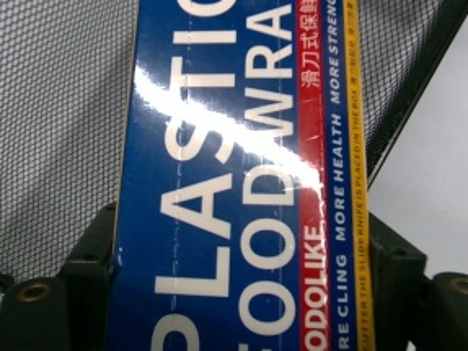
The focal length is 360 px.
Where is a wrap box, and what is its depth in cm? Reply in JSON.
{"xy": [237, 203], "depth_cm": 7.0}
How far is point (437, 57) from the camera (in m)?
0.161
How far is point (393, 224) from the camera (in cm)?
20.5
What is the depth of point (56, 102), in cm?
23.5
